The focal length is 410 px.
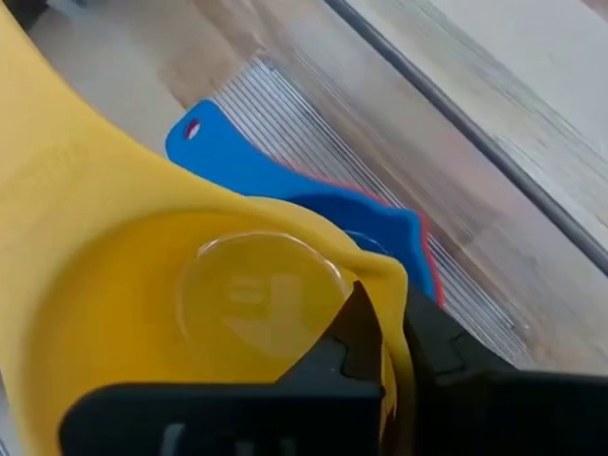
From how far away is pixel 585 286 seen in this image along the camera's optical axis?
170mm

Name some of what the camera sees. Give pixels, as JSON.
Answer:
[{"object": "blue plastic cup", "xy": [307, 196]}]

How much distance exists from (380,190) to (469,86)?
0.066 m

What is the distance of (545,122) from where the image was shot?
18.0 cm

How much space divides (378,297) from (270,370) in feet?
0.185

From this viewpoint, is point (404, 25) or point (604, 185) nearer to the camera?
point (604, 185)

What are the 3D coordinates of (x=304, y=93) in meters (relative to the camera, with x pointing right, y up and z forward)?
(0.001, 0.072, 0.221)

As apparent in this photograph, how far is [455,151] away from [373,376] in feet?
0.518

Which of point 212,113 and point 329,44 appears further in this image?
point 329,44

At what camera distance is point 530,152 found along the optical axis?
0.182 meters

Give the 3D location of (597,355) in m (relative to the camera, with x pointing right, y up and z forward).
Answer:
(0.126, -0.055, 0.166)

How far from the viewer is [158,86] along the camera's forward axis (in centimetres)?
25.2

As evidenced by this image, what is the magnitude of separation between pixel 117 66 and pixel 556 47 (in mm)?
246

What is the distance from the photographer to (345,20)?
0.217 m

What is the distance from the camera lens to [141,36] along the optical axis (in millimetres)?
260

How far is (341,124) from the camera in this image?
8.39 inches

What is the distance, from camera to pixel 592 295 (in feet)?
0.553

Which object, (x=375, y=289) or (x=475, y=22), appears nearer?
(x=375, y=289)
